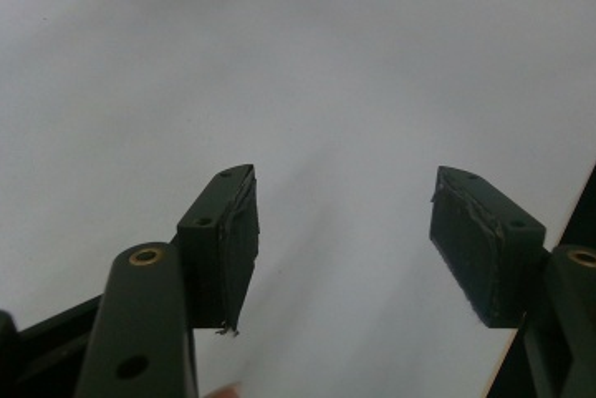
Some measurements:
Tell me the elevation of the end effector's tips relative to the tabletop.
0.062 m
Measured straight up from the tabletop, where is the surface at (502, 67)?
0.000 m
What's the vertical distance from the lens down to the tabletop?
0.158 m
